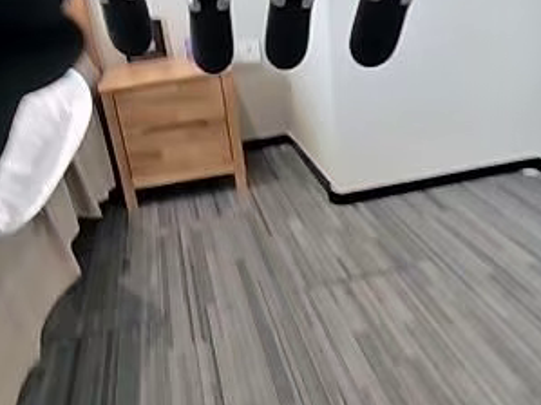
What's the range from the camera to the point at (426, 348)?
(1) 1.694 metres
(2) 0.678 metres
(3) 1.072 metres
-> 3
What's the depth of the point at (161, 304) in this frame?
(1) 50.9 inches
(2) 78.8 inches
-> 1
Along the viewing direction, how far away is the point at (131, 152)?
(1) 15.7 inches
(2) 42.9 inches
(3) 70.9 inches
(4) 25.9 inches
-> 3
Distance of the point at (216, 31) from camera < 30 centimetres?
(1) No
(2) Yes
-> 2
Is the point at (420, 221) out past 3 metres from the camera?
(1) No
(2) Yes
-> 1
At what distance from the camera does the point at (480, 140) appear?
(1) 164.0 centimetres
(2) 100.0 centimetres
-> 1
